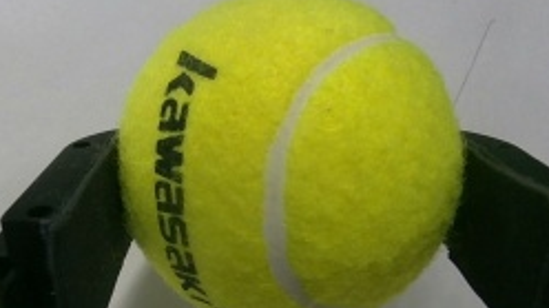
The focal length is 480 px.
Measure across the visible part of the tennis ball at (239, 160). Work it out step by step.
Real size ≈ 5.5 cm
Edges: (120, 160), (461, 160)
Size in pixels = 461 − 120 = 341 px
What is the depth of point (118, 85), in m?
0.16
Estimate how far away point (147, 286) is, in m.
0.13
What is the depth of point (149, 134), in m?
0.07
